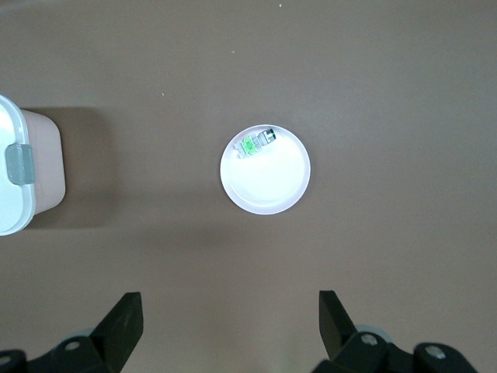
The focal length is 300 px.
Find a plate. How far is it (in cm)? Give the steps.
Position in the image: (266, 182)
Edge pixels: (220, 169), (310, 169)
Size in the image = 310 - 220 = 90 px
Actual size ~ 18.6 cm
Distance from the camera = focal length * actual size / size in the image = 300 * 18.6 / 90 = 62.0 cm
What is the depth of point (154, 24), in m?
0.601
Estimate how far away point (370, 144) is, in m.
0.624
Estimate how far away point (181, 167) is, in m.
0.636
